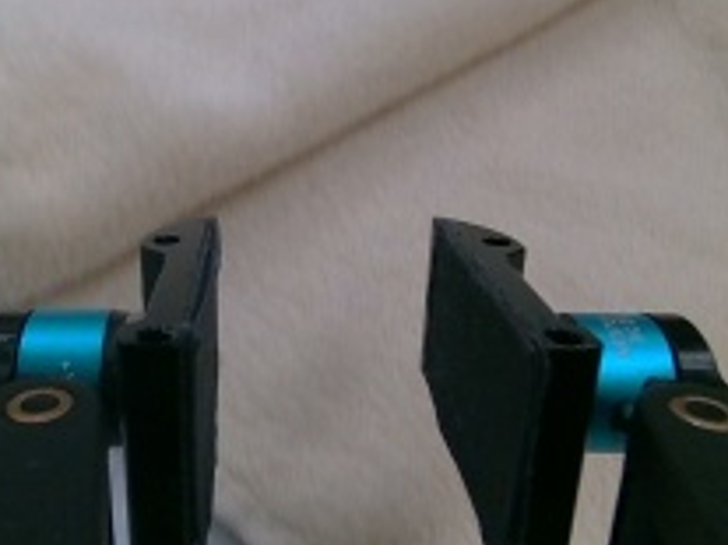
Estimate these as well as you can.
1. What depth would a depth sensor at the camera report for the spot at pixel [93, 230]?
14.2cm
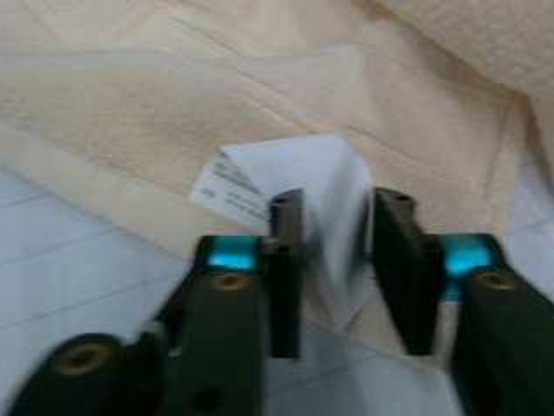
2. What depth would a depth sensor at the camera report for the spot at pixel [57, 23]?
15.3cm
